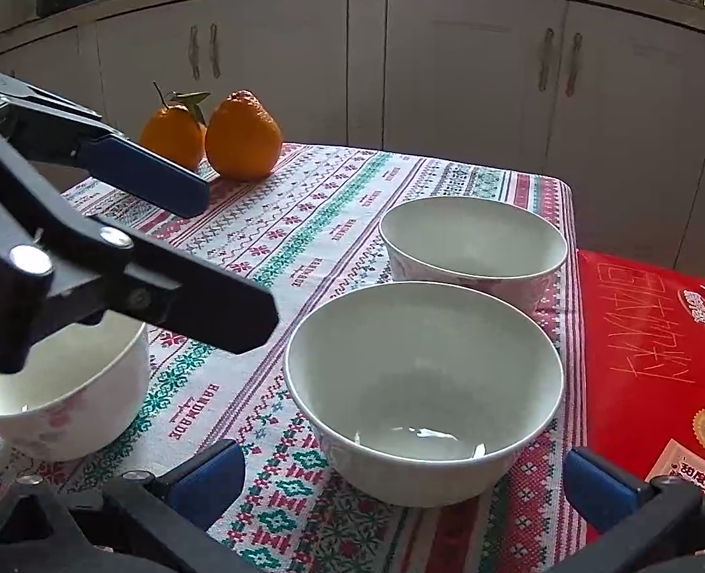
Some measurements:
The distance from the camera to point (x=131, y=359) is 7.8 inches.
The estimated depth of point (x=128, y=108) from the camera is 49.0 inches.
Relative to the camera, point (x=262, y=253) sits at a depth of 14.7 inches.
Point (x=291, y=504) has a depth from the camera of 7.4 inches.
